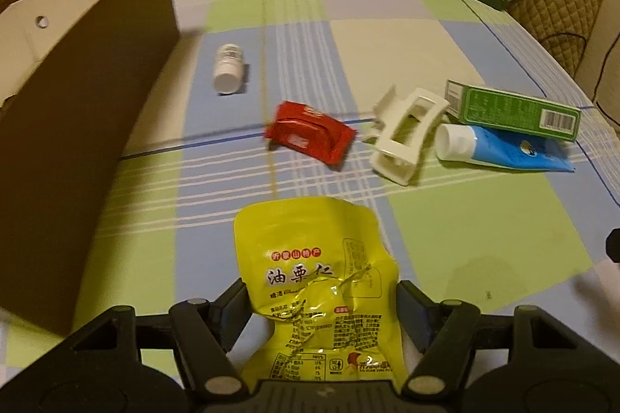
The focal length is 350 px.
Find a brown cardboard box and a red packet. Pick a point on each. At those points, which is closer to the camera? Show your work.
Brown cardboard box: pixel (50, 139), depth ≈ 15.2 cm
Red packet: pixel (310, 132), depth ≈ 24.2 cm
Compare the depths: 15.2 < 24.2
Closer to the camera: brown cardboard box
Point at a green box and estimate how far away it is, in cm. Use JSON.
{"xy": [515, 110], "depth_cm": 23.3}
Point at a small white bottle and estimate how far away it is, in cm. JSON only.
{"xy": [227, 68], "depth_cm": 26.9}
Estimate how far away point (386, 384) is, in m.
0.061
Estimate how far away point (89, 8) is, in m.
0.164
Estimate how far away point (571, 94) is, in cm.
32.0
